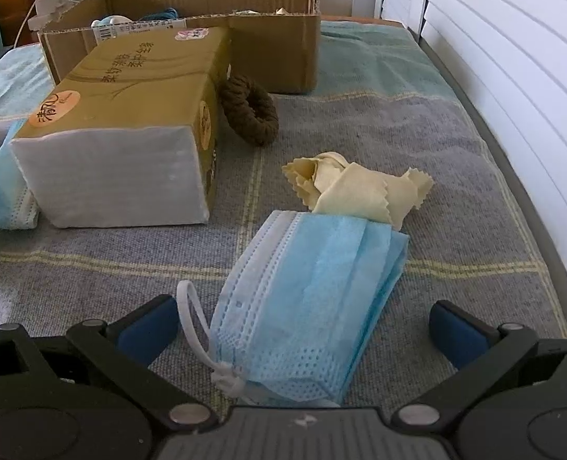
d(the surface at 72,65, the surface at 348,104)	22 centimeters.
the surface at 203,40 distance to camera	21 centimeters.
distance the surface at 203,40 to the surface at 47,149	11 centimeters.
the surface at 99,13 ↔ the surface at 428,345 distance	40 centimeters.
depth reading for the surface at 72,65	26 centimeters.
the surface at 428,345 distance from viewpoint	14 centimeters.
